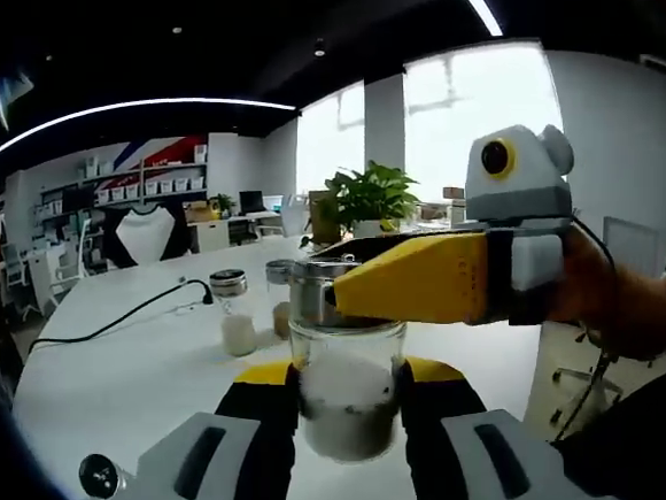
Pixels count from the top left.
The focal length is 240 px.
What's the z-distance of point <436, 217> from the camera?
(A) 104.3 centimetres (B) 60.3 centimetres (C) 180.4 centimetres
(C)
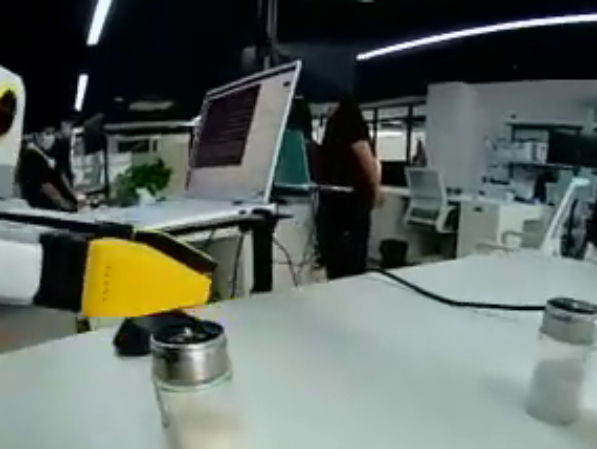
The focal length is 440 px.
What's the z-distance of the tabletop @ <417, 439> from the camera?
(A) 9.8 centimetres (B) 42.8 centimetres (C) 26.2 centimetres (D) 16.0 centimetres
(C)
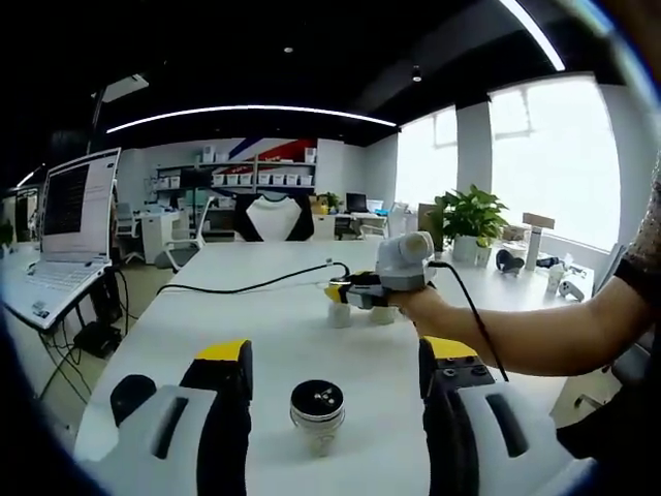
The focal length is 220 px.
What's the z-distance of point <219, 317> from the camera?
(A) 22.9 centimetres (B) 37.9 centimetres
(B)
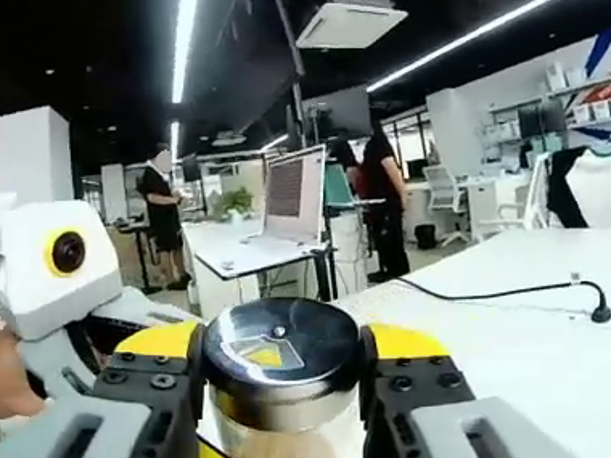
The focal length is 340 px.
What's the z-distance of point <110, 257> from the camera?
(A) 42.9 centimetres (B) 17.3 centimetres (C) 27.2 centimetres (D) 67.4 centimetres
(B)
